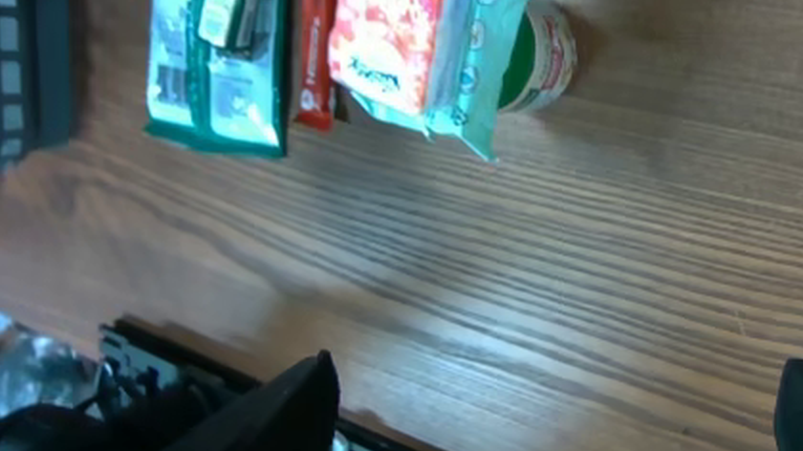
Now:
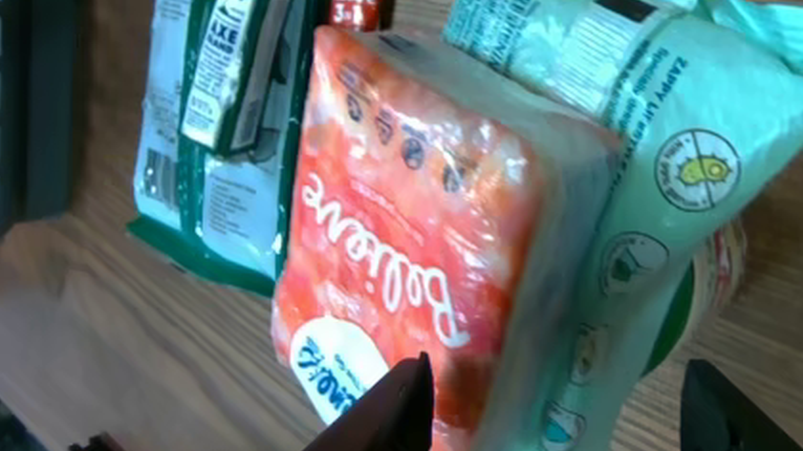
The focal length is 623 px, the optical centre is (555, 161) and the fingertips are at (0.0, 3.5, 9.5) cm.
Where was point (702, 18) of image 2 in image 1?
out of view
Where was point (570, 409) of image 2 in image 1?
[472, 65]
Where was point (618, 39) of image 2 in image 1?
out of view
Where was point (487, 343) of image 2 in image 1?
[434, 15]
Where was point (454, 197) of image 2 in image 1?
out of view
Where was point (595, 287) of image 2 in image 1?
[476, 0]
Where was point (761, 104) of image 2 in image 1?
out of view
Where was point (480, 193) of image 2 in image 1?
out of view
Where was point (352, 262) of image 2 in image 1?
[372, 6]
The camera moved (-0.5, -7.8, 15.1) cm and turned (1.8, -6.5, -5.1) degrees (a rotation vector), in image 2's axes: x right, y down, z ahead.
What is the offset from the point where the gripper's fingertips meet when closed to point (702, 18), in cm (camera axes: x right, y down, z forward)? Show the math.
Match in image 1: out of view, so can't triangulate
Depth ≈ 10.4 cm
Right of the camera = (x − centre x) × depth ÷ focal length = (702 − 555) × 10.4 ÷ 623 = 2.5 cm
Down from the camera = (y − centre y) × depth ÷ focal length = (18 − 161) × 10.4 ÷ 623 = -2.4 cm
From the fingertips = (right, down, depth) − fingertips = (2.5, -2.4, 10.4) − (0.0, 3.5, 9.5) = (2.5, -5.9, 0.9) cm
Between the fingers? no
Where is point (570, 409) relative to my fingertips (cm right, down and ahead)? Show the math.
Match in image 1: (472, 65)
Lens distortion: small
With the camera's turn undone = (472, 65) rotated by (-1.8, 6.5, 5.1) degrees = (551, 82)
Disparity in y = 82 − 409 = -327 px
Pixels from centre = 82 − 161 = -79 px
Depth = (focal length × move down − pixels from centre × move ahead) ÷ disparity = (623 × (-7.8) − (-79) × 15.1) ÷ (-327) = (-4859.4 − (-1192.9)) ÷ (-327) = -3666.5 ÷ (-327) = 11.2 cm
Right of the camera = (x − centre x) × depth ÷ focal length = (570 − 555) × 11.2 ÷ 623 = 0.3 cm
Down from the camera = (y − centre y) × depth ÷ focal length = (409 − 161) × 11.2 ÷ 623 = 4.5 cm
From the fingertips = (right, down, depth) − fingertips = (0.3, 4.5, 11.2) − (0.0, 3.5, 9.5) = (0.3, 1.0, 1.7) cm
Between the fingers? maybe
